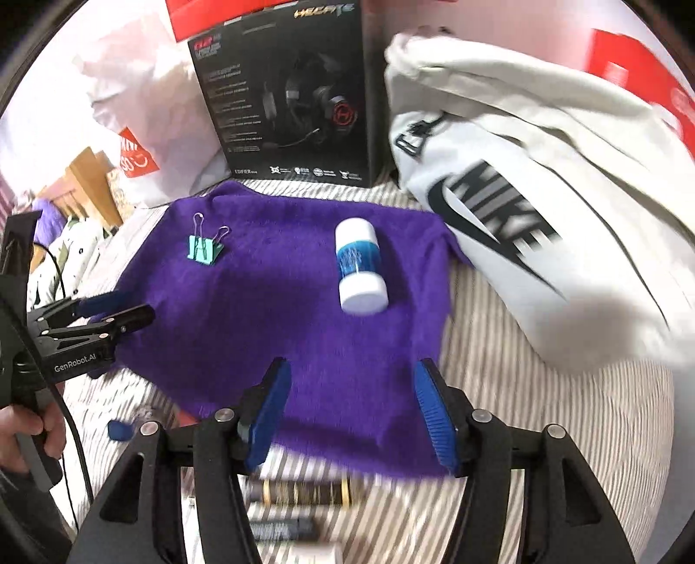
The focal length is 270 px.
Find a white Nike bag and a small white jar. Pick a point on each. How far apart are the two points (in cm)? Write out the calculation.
White Nike bag: pixel (556, 177), depth ≈ 12.4 cm
Small white jar: pixel (363, 286), depth ≈ 18.8 cm
Offset across the image ≈ 14.4 cm
Depth offset = 18.8 - 12.4 = 6.4 cm
Total distance = √(offset across the image² + depth offset²) = √(14.4² + 6.4²) = 15.8 cm
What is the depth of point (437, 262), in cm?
20.1
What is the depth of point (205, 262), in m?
0.253
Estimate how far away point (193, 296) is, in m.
0.236
